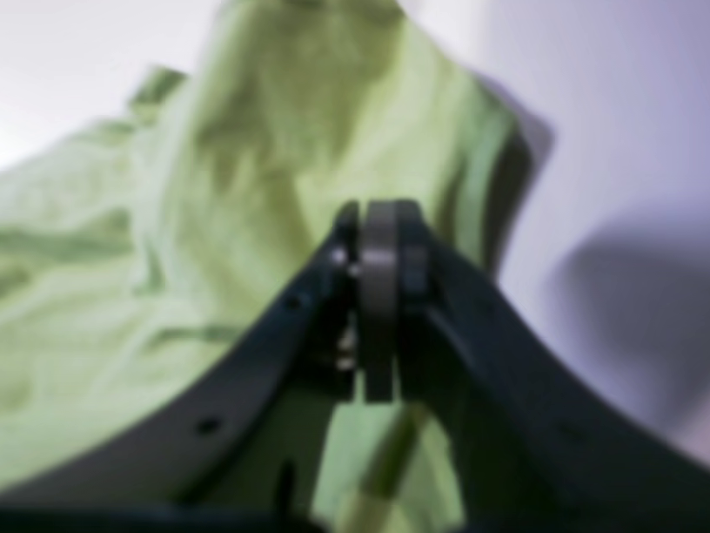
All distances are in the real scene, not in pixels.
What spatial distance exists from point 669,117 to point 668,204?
3.2cm

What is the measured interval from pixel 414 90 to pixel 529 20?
54 mm

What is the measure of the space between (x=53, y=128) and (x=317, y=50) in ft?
0.603

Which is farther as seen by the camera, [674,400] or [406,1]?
[406,1]

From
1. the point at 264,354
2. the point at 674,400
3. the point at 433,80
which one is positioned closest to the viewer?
the point at 264,354

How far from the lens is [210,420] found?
0.062 meters

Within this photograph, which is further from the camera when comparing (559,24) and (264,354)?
(559,24)

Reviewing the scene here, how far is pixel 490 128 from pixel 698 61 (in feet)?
0.243

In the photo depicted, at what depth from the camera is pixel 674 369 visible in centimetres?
13.8

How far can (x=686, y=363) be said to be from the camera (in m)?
0.137

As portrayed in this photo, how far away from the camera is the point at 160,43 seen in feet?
0.903

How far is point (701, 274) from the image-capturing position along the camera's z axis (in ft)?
0.463

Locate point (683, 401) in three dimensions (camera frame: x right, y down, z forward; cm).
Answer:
(9.8, 4.0, 13.5)

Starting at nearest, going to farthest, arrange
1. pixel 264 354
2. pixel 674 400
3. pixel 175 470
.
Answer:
pixel 175 470, pixel 264 354, pixel 674 400

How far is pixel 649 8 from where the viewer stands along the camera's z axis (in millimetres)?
168

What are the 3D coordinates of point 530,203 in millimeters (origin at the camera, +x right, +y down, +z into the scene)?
(64, -23, 168)

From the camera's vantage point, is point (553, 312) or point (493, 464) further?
point (553, 312)

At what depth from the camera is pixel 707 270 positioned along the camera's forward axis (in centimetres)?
14.1

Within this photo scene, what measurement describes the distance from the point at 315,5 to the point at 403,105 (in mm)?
63

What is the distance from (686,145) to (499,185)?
0.205ft

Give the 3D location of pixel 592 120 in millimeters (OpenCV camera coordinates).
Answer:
(86, -53, 167)

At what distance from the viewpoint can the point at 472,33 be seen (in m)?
0.196

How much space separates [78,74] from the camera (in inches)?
11.72
